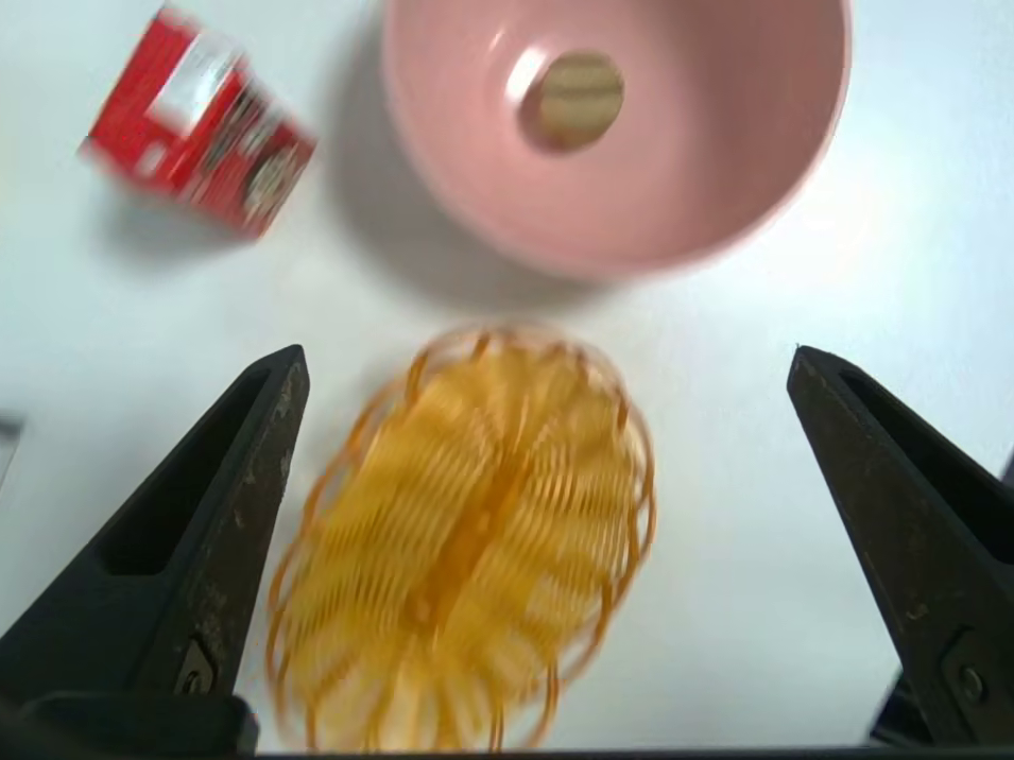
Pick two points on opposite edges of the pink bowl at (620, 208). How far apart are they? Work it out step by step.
Real size ≈ 13.8 cm
Edge pixels: (401, 139), (828, 139)
Size in pixels = 828 − 401 = 427 px
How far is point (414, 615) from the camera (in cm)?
27.7
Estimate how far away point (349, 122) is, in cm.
29.2
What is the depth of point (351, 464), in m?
0.26
